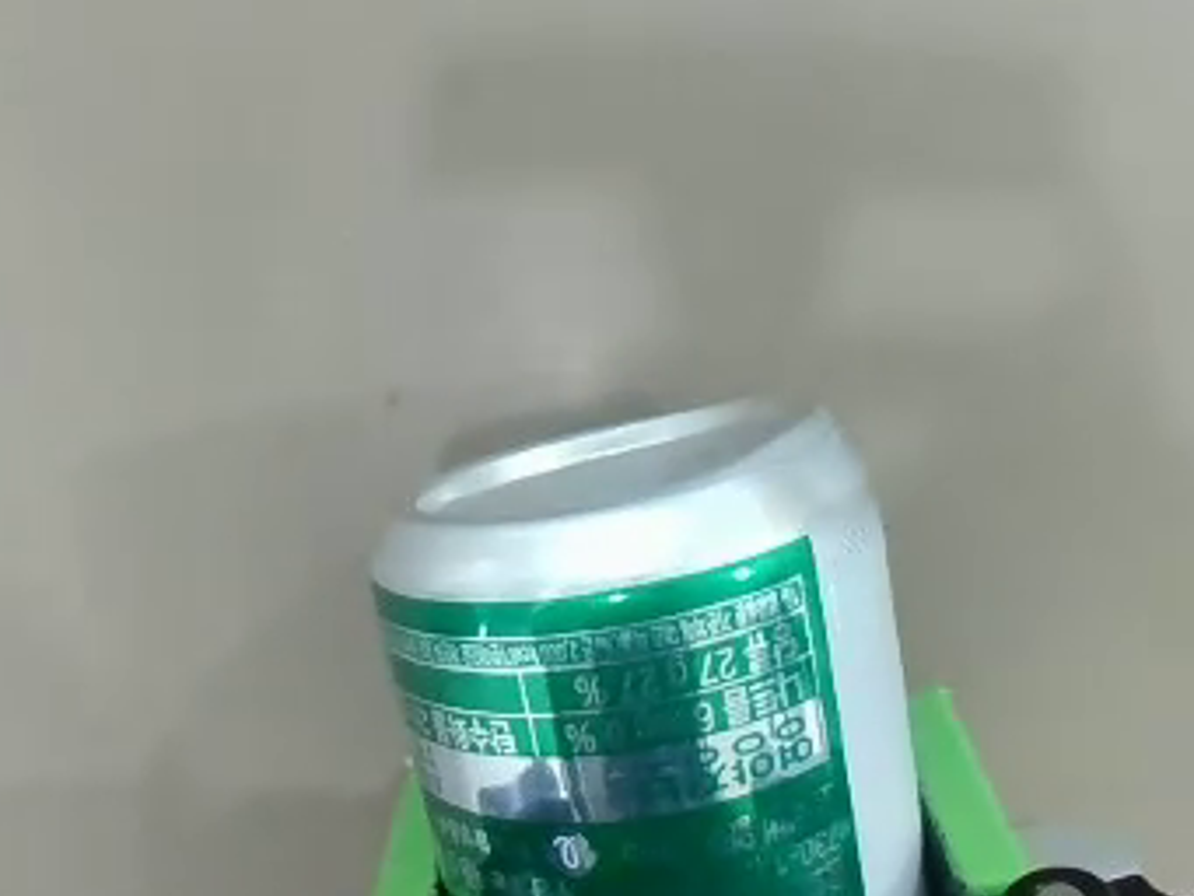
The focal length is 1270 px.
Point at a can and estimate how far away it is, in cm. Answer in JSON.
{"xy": [632, 614], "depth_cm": 10.4}
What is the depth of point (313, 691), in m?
0.149
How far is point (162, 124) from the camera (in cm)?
14.0
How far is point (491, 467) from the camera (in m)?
0.124
